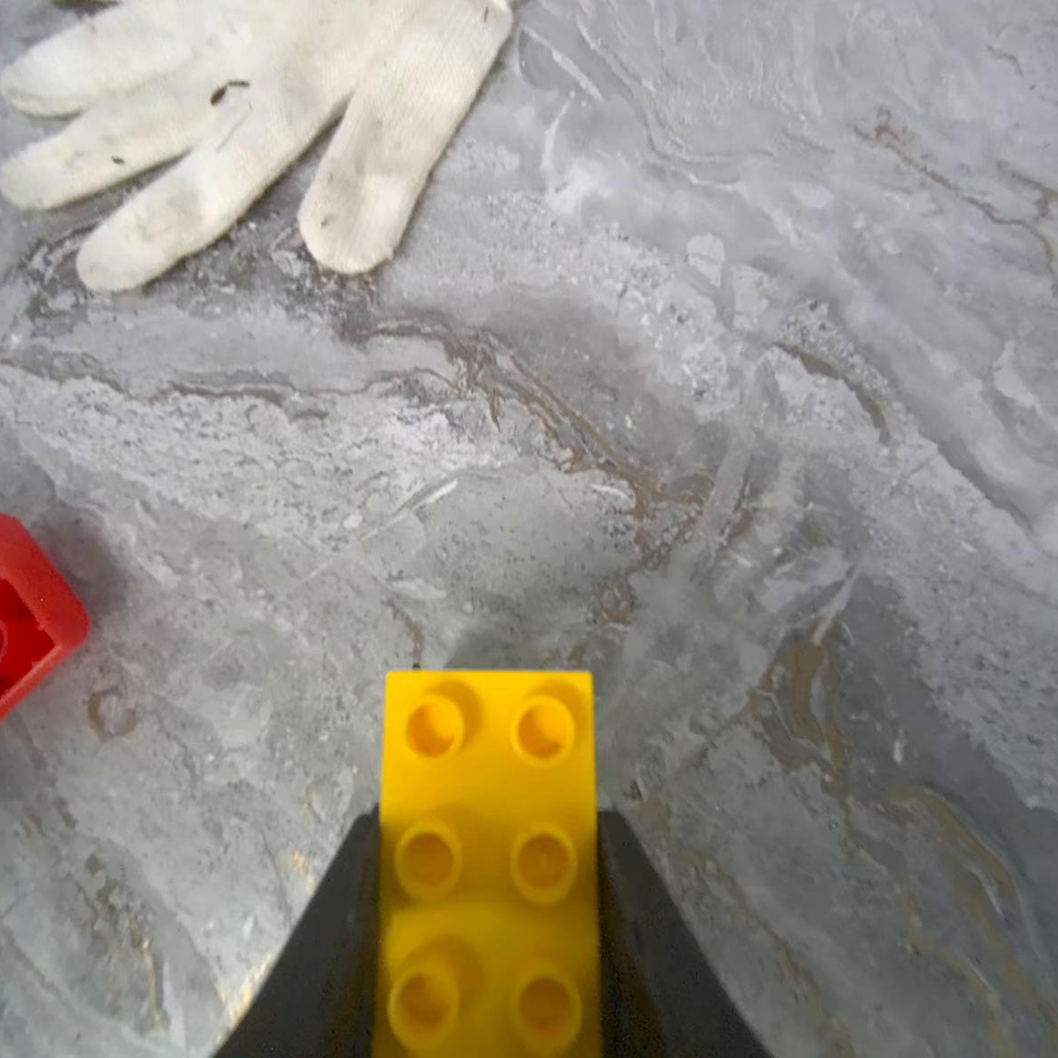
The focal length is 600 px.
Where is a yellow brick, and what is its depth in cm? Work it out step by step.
Pixel: (488, 891)
Opposite edges: (381, 865), (596, 865)
Size in pixels = 596 − 381 = 215 px
Actual size ≈ 3.0 cm
Distance from the camera = focal length × actual size / size in pixels = 600 × 3.0 / 215 = 8.4 cm
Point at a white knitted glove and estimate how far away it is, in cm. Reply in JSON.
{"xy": [218, 70], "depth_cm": 18.0}
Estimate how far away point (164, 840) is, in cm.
14.1
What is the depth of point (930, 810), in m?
0.139
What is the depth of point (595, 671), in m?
0.147
